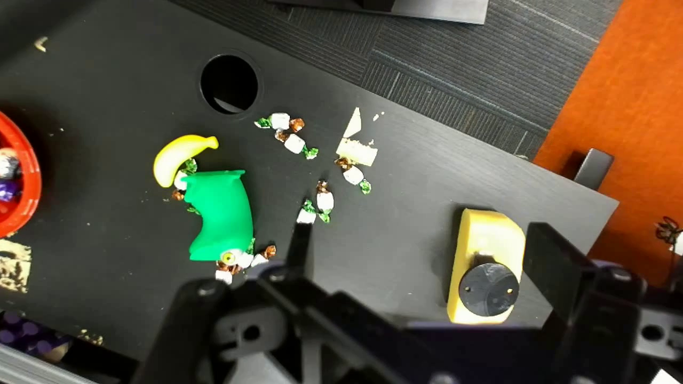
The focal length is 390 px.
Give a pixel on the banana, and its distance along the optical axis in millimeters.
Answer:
(169,158), 498 millimeters

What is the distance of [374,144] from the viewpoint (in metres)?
0.511

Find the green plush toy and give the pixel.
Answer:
(227, 213)

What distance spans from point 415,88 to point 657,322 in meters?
1.193

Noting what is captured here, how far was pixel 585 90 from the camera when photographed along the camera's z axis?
123.2 centimetres

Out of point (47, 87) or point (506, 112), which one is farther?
point (506, 112)

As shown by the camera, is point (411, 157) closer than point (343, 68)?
Yes

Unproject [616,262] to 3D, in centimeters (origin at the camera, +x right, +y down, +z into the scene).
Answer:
(95.3, 24.3, 137.3)

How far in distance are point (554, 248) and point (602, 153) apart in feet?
4.289

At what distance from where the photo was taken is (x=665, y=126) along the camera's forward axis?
1.253 metres

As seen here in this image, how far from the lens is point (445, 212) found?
53.3 cm

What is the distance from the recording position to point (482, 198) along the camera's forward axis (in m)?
0.526

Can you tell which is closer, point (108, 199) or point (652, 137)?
point (108, 199)

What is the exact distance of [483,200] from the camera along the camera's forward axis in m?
0.527

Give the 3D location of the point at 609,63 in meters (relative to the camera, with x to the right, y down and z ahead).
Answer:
(0.818, -0.401, 1.209)

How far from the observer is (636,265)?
4.506 ft

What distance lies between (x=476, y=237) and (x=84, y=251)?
1.766ft

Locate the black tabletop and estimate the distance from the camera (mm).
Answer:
[416,176], 521 mm

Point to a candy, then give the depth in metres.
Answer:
(179, 181), 0.517 metres

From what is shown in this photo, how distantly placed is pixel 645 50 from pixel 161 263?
1444 mm

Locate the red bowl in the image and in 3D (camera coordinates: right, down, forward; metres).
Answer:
[32, 178], at (-0.383, -0.018, 0.481)

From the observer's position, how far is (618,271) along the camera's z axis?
117 millimetres
